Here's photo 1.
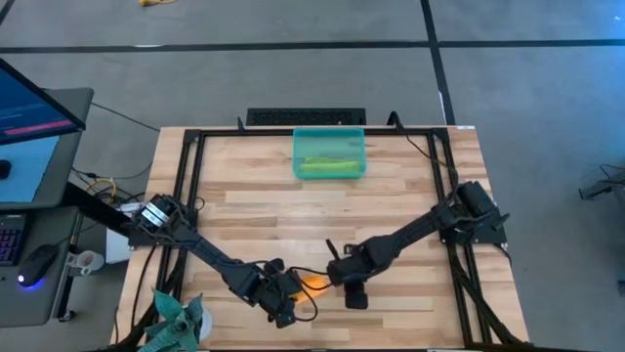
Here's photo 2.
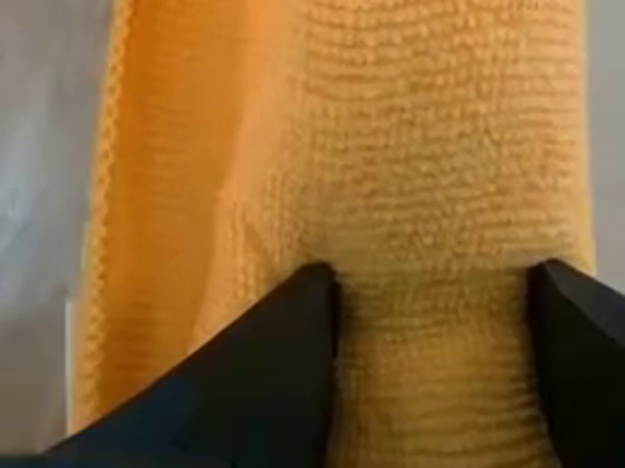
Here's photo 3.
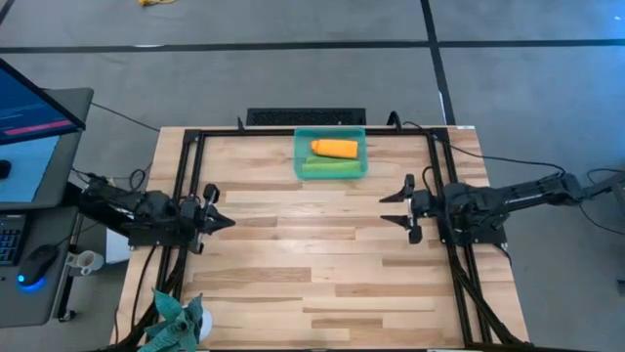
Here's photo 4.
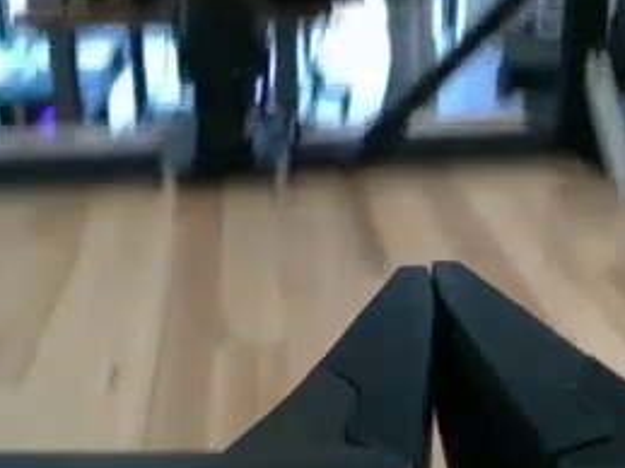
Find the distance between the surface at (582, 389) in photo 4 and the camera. ~6.9 centimetres
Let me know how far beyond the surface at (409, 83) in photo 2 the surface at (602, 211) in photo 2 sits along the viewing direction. ~2.2 centimetres
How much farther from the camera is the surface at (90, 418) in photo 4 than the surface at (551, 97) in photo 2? 33.8 centimetres
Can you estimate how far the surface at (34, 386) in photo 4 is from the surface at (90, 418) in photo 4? ~4.9 centimetres
